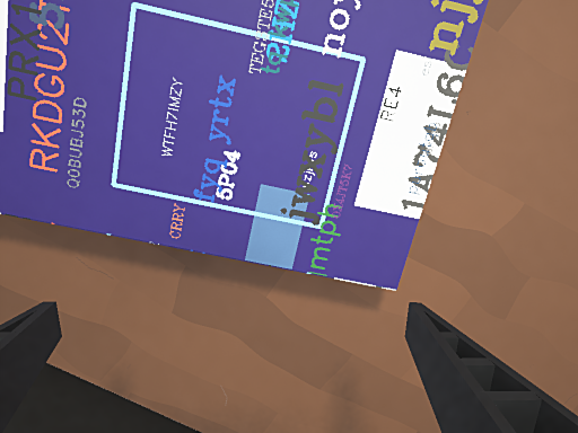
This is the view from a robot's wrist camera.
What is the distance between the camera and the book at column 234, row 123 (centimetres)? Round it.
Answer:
Roughly 17 centimetres.
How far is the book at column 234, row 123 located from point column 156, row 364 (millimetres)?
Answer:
Best guess: 138 millimetres.
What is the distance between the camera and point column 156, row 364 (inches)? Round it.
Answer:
Roughly 9 inches from the viewpoint.
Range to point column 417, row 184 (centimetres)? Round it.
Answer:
Its depth is about 18 centimetres.
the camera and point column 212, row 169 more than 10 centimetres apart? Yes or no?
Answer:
yes
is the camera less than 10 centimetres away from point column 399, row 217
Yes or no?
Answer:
no
